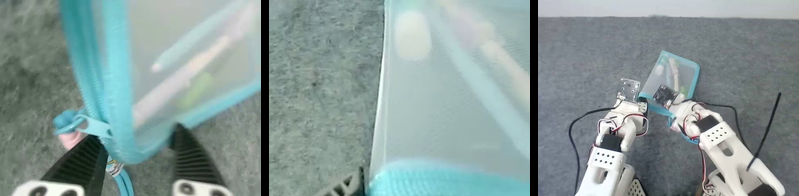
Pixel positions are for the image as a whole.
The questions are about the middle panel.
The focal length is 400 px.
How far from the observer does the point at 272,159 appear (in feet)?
0.71

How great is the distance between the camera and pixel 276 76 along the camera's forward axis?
243 millimetres

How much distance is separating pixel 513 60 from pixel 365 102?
0.09m

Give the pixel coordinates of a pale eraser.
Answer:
[413,36]

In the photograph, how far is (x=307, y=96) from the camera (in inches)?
9.22

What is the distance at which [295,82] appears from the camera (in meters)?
0.24

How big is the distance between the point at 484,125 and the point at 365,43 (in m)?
0.10

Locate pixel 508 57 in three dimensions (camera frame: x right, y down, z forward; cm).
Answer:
(6.1, -2.3, 22.3)

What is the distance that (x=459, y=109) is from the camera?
20.4 centimetres

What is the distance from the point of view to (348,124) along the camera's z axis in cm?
22.2

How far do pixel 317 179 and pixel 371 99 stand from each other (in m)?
0.05

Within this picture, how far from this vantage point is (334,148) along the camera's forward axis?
0.21 m

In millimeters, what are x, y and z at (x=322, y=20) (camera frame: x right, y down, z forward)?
(-49, -50, 264)

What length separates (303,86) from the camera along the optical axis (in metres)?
0.24
